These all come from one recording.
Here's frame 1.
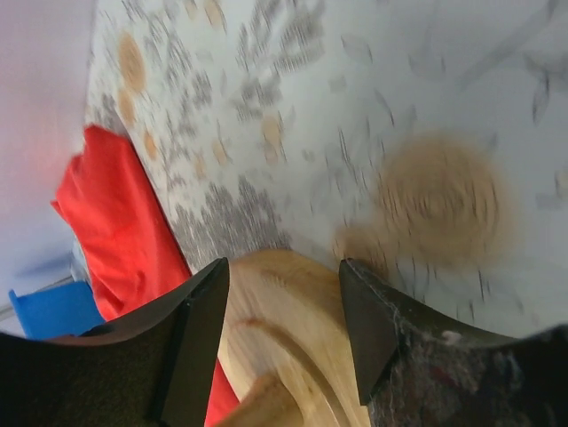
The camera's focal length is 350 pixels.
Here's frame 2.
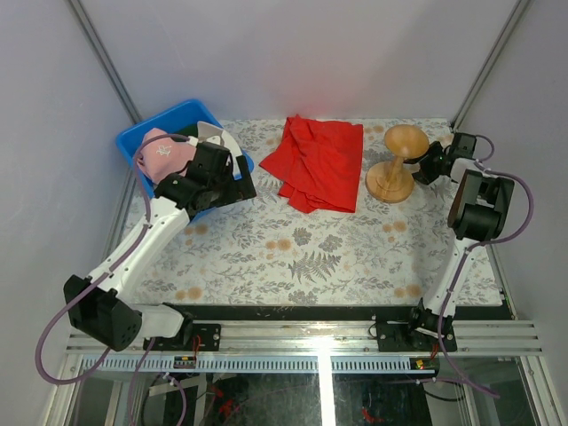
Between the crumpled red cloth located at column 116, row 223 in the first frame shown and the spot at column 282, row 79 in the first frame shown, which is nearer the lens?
the spot at column 282, row 79 in the first frame shown
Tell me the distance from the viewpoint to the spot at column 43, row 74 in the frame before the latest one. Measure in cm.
27.9 cm
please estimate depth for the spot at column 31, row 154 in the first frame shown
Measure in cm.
36.7 cm
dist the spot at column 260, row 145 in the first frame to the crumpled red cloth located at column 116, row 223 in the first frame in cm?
19.2 cm
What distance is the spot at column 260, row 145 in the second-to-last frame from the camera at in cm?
16.5 cm
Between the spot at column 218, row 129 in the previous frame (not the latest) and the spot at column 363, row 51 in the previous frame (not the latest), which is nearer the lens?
the spot at column 363, row 51 in the previous frame (not the latest)
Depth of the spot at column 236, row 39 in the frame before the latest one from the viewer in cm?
15.1 cm
